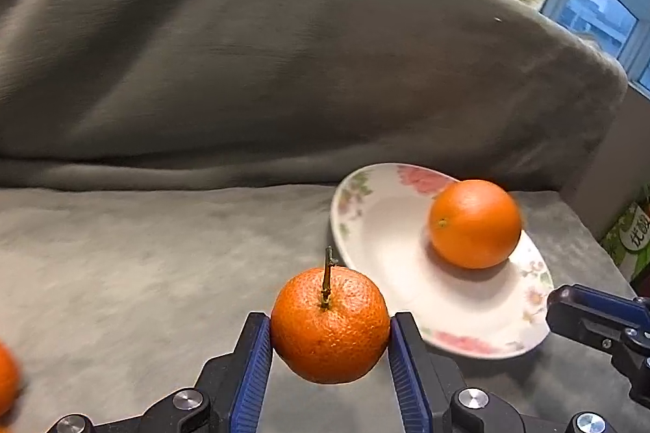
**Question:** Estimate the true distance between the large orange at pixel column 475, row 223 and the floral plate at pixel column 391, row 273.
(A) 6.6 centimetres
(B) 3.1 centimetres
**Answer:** (A)

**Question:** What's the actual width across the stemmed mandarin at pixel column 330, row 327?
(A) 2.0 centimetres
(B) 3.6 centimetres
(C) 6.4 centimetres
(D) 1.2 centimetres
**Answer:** (B)

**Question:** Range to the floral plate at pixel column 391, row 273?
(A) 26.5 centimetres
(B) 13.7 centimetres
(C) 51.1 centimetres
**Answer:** (A)

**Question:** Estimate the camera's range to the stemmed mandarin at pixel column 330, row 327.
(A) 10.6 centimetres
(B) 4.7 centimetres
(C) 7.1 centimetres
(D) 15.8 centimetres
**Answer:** (A)

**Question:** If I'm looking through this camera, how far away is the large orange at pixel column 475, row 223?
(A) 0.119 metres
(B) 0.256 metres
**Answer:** (B)

